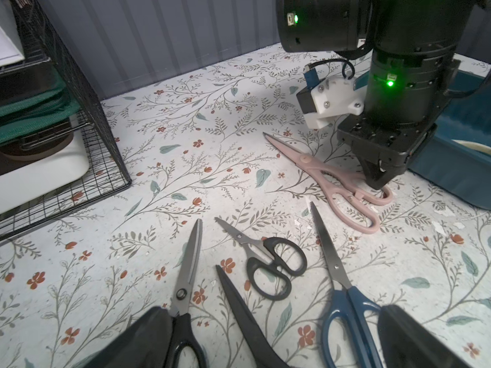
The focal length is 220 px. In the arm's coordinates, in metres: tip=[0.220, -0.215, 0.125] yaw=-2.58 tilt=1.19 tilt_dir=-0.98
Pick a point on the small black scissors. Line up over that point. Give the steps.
Small black scissors: pixel (257, 344)
Going straight down, the gripper lands at: (279, 354)
Offset right in the picture ≈ -0.018 m
Offset up in the picture ≈ 0.008 m
Picture right, in the arm's axes = (cos(yaw), sin(yaw)) = (cos(-2.58), sin(-2.58)) = (-0.846, -0.533)
Picture up, in the arm's axes = (-sin(yaw), cos(yaw)) = (0.533, -0.846)
Move = offset right × picture right + offset up × picture up = -0.018 × (-0.846, -0.533) + 0.008 × (0.533, -0.846) = (0.019, 0.003) m
Goal = tip + move = (0.220, -0.215) + (0.019, 0.003) = (0.239, -0.212) m
Length of the move = √(0.019² + 0.003²) = 0.019 m
Lined up before moving (within 0.02 m)? 0.019 < 0.02, so yes
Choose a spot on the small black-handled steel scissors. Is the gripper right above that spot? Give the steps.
Small black-handled steel scissors: pixel (266, 245)
Going straight down, the gripper lands at: (279, 354)
Offset right in the picture ≈ -0.012 m
Offset up in the picture ≈ 0.090 m
Picture right, in the arm's axes = (cos(yaw), sin(yaw)) = (cos(-2.58), sin(-2.58)) = (-0.846, -0.533)
Picture up, in the arm's axes = (-sin(yaw), cos(yaw)) = (0.533, -0.846)
Move = offset right × picture right + offset up × picture up = -0.012 × (-0.846, -0.533) + 0.090 × (0.533, -0.846) = (0.058, -0.070) m
Goal = tip + move = (0.220, -0.215) + (0.058, -0.070) = (0.278, -0.285) m
Length of the move = √(0.058² + (-0.070)²) = 0.091 m
Lined up (within 0.02 m)? 0.091 ≥ 0.02, so no
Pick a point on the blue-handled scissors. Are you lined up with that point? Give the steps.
Blue-handled scissors: pixel (349, 303)
Going straight down, the gripper lands at: (279, 354)
Offset right in the picture ≈ 0.064 m
Offset up in the picture ≈ 0.036 m
Picture right, in the arm's axes = (cos(yaw), sin(yaw)) = (cos(-2.58), sin(-2.58)) = (-0.846, -0.533)
Picture up, in the arm's axes = (-sin(yaw), cos(yaw)) = (0.533, -0.846)
Move = offset right × picture right + offset up × picture up = 0.064 × (-0.846, -0.533) + 0.036 × (0.533, -0.846) = (-0.035, -0.065) m
Goal = tip + move = (0.220, -0.215) + (-0.035, -0.065) = (0.185, -0.280) m
Length of the move = √((-0.035)² + (-0.065)²) = 0.074 m
Lined up (within 0.02 m)? 0.074 ≥ 0.02, so no
